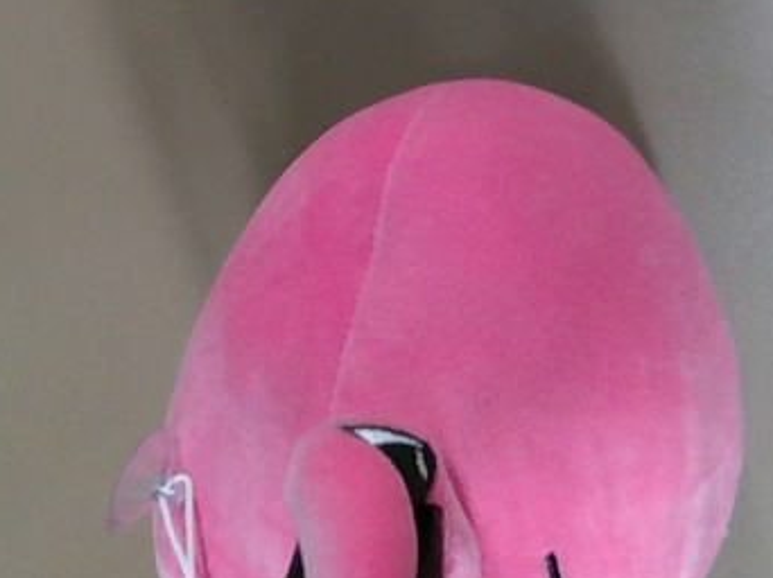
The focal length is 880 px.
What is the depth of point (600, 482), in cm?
18.7
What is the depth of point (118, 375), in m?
0.421
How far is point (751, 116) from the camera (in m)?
0.311
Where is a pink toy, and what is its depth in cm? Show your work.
Position in the image: (468, 274)
Edge pixels: (156, 541), (708, 282)
Apparent span = √((708 − 156)² + (541 − 282)²) = 610 px
Actual span ≈ 14.1 cm
Depth = focal length × actual span / apparent span = 880 × 14.1 / 610 = 20.3 cm
